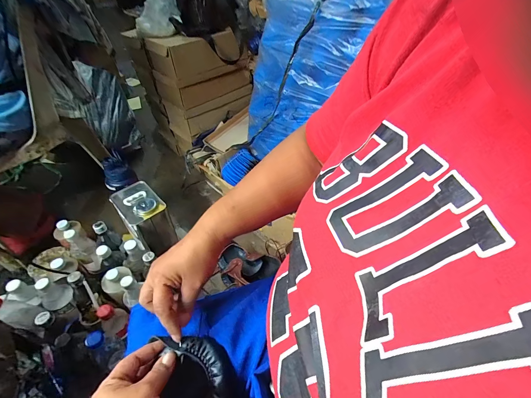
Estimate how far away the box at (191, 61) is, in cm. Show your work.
Endpoints: (150, 64), (239, 54)
Actual span: about 31.8 cm
Apparent span = sqrt((239 - 150)^2 + (64 - 54)^2) = 90 px
Focal length: about 270 px
Distance = focal length * actual span / apparent span = 270 * 31.8 / 90 = 95.4 cm
